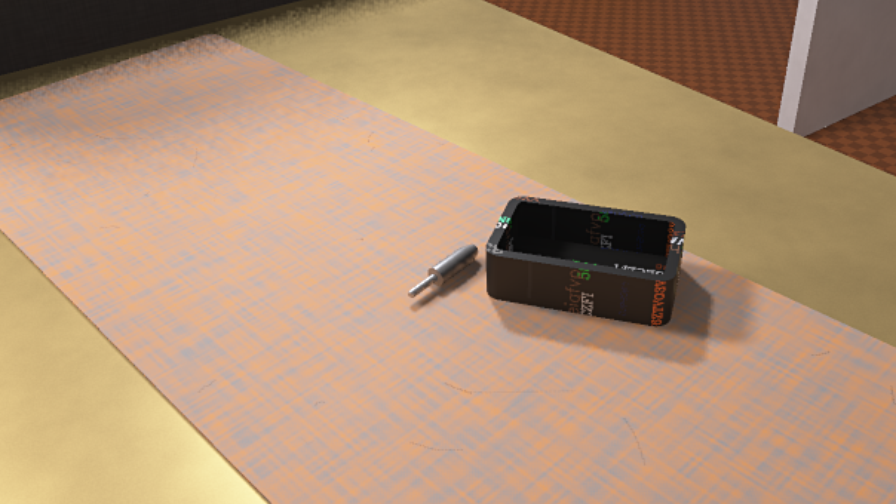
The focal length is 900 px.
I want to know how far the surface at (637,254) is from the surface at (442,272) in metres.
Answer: approx. 0.097 m
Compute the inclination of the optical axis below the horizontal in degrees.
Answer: approx. 35°
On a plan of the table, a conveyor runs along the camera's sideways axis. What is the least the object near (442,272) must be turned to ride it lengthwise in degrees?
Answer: approx. 49°
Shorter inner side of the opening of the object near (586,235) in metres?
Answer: approx. 0.044 m
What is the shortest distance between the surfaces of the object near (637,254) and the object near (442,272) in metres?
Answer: approx. 0.011 m
